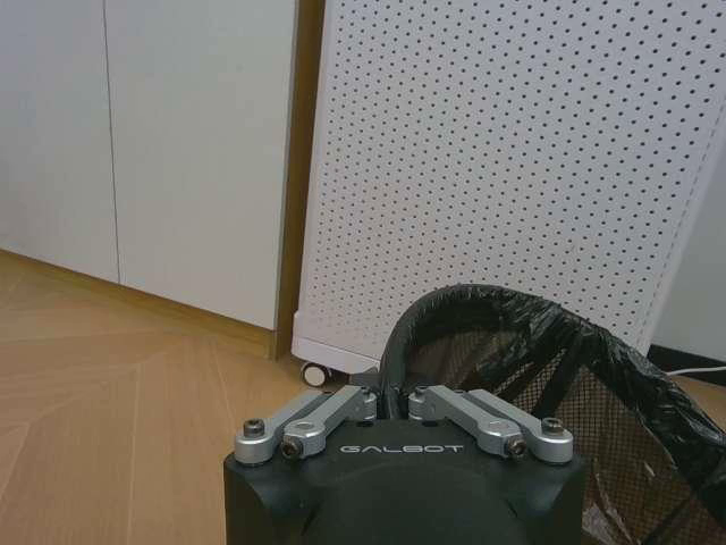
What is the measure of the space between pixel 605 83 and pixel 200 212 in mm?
686

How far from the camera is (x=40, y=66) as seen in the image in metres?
0.874

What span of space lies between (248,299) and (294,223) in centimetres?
17.2

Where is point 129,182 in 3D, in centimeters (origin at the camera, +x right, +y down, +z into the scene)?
(-46.5, -19.4, 87.5)

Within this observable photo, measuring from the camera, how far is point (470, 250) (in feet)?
2.190

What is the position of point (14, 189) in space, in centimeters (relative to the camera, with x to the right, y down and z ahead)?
(-78.7, -20.5, 99.1)

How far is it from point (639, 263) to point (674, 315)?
1.981 feet

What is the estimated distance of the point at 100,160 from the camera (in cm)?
88.6

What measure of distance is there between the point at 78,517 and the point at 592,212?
2.428 ft

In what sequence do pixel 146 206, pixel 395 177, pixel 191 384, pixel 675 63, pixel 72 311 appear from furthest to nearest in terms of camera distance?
pixel 72 311 → pixel 146 206 → pixel 191 384 → pixel 395 177 → pixel 675 63

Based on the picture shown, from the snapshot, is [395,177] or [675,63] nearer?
[675,63]

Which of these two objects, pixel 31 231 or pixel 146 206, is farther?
pixel 31 231

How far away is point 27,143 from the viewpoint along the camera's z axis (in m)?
0.941

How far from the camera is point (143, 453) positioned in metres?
0.616

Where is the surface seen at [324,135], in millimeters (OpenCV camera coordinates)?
(-64, -229, 704)

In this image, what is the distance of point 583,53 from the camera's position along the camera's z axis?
55.4 centimetres

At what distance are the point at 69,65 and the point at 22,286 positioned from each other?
545mm

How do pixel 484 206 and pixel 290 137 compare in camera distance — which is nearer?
pixel 484 206

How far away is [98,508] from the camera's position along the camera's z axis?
52.9cm

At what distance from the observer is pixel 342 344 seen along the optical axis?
790mm

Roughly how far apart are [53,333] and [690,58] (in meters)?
1.128

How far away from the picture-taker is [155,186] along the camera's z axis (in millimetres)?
858

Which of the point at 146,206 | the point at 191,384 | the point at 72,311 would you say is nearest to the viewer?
the point at 191,384
